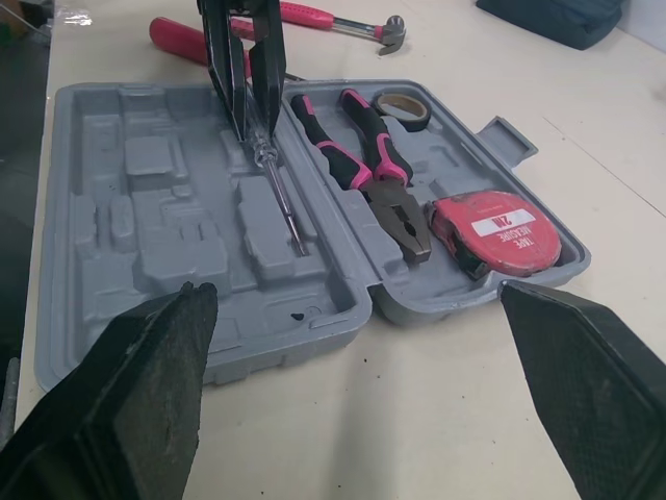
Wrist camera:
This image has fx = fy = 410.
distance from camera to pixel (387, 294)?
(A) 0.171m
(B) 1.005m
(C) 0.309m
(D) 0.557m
(A) 0.171m
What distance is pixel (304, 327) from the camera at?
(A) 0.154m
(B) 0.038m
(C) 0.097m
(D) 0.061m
(A) 0.154m
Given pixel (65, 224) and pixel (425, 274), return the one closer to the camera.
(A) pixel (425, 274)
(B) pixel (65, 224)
(B) pixel (65, 224)
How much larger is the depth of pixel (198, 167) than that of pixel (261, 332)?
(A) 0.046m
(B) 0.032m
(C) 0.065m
(C) 0.065m
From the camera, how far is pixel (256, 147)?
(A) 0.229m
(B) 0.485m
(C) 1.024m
(A) 0.229m
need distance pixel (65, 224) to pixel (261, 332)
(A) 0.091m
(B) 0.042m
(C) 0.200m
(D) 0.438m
(A) 0.091m
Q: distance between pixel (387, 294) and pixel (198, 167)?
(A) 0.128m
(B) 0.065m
(A) 0.128m
